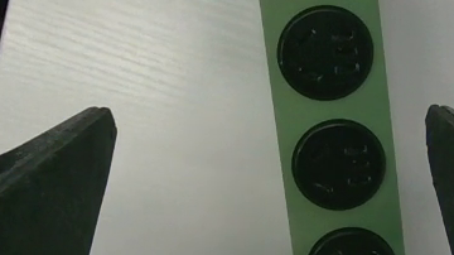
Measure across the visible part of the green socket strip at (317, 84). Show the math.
Actual span ≈ 4.5 cm
Opposite edges: (271, 90), (386, 77)
Apparent span = √((386 - 271)² + (90 - 77)²) = 116 px
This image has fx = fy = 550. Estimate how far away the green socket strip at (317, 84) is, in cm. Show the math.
Distance from the camera = focal length · actual span / apparent span = 550 · 4.5 / 116 = 21.3 cm
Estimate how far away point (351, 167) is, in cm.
21.4
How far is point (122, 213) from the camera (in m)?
0.250
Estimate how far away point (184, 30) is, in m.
0.240
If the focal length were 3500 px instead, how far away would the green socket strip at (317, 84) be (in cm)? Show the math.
Distance from the camera = focal length · actual span / apparent span = 3500 · 4.5 / 116 = 135.8 cm
